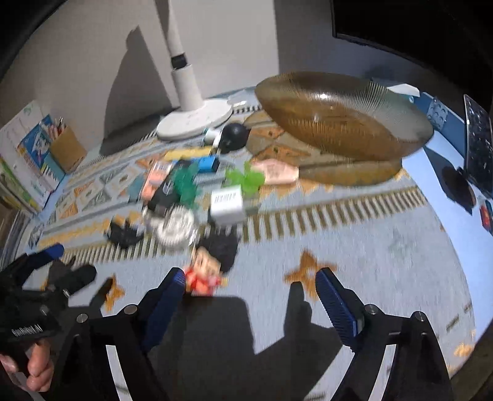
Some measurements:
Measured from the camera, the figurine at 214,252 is 13.7 cm away.
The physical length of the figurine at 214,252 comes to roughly 5.4 cm.
